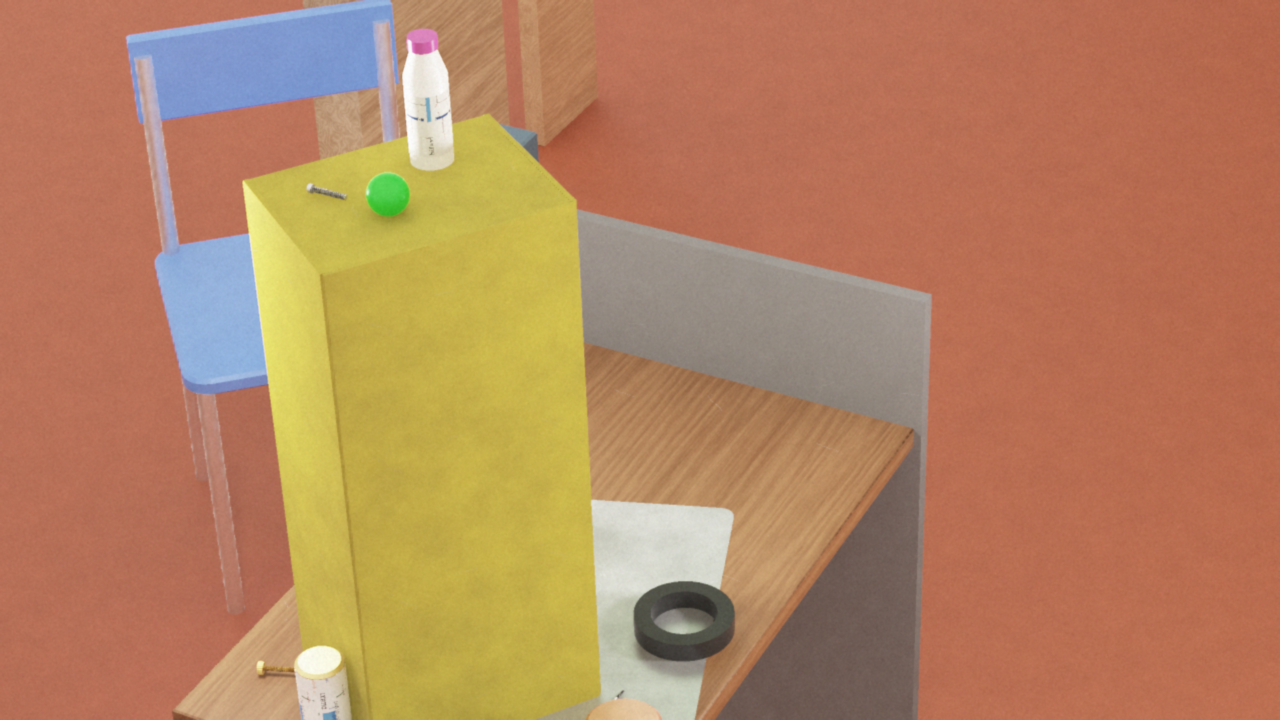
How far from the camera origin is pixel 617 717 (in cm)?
299.4

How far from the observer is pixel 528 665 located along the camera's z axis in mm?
3002

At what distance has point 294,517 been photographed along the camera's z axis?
9.778 ft

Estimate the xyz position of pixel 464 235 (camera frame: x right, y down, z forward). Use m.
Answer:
(-0.169, -0.120, 2.680)

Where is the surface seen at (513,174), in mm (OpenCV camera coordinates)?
(-126, -185, 2774)

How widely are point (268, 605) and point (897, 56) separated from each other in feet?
7.15

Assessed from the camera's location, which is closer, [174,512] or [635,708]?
[635,708]

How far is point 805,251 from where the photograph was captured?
5370mm

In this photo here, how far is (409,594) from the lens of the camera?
2873 millimetres

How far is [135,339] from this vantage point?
5.18 m

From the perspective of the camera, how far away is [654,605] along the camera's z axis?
10.409 ft

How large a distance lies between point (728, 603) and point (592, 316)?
60.0 cm

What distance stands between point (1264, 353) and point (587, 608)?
2.37 metres

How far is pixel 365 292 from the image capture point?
2.66 metres

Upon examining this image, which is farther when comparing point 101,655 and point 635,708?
point 101,655

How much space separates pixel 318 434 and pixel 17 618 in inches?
73.88
